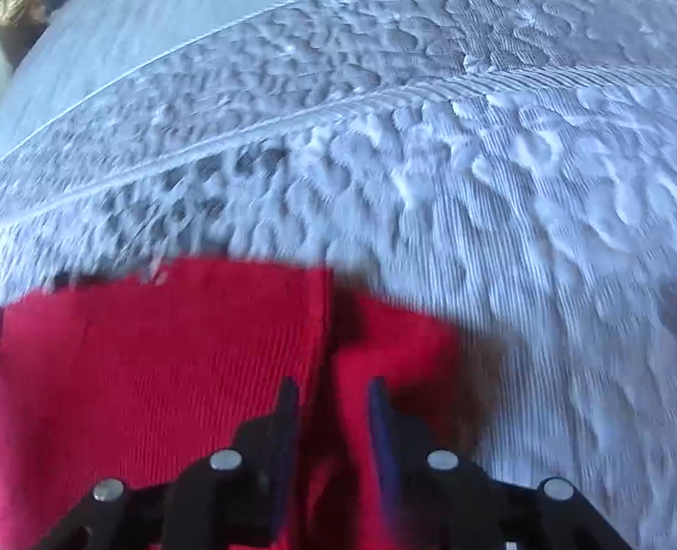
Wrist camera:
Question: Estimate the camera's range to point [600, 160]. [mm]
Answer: 142 mm.

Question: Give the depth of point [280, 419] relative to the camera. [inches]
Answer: 3.7 in.

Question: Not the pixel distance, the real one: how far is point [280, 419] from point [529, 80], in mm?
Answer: 199 mm.

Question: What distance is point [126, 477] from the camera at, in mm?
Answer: 178 mm.

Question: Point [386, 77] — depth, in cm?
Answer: 21.0 cm.

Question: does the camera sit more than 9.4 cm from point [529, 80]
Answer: Yes.

